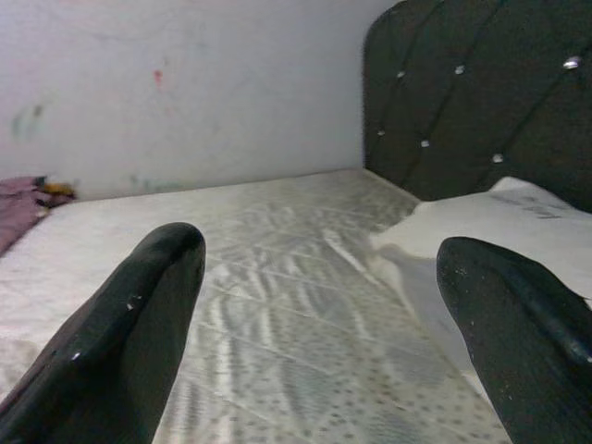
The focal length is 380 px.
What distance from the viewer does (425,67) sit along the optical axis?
964mm

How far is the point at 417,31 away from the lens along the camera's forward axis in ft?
3.222

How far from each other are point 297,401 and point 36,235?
0.924 metres

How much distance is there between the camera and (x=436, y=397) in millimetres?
453

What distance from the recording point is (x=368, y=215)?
3.286 ft

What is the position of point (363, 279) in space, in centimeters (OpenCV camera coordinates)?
(12.0, 11.1, 71.4)

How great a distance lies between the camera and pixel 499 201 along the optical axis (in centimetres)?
59.4

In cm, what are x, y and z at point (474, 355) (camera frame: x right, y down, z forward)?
(4.0, 3.1, 8.6)

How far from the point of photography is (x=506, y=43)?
714mm

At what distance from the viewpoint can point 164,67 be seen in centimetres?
121.6

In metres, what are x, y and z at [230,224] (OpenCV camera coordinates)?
(-0.188, 0.008, 1.005)

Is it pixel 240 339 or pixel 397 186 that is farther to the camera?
pixel 397 186

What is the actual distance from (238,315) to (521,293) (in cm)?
58.9

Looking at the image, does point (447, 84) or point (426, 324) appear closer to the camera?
point (426, 324)

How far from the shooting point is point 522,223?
50.0 cm

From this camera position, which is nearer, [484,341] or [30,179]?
[484,341]

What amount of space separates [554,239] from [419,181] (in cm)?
63.6

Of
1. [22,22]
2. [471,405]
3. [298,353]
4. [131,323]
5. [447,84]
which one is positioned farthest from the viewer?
[22,22]

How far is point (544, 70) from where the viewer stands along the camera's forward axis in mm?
645

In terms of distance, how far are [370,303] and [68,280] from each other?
2.018 feet

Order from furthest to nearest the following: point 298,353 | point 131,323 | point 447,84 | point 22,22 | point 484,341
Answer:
1. point 22,22
2. point 447,84
3. point 298,353
4. point 484,341
5. point 131,323

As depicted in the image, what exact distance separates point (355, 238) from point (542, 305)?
2.694 ft

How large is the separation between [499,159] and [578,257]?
408mm
